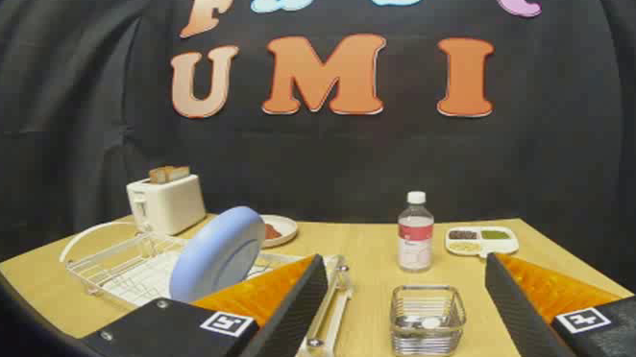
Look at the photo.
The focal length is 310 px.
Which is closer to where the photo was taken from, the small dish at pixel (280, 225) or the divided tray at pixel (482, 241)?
The divided tray.
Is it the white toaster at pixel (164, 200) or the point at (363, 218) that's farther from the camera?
The point at (363, 218).
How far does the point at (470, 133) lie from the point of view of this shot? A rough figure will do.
0.74 m.
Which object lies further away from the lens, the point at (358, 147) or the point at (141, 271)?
The point at (358, 147).
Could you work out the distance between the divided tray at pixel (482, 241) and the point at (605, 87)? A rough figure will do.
0.64 m.
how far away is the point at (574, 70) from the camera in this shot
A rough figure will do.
0.61 m.
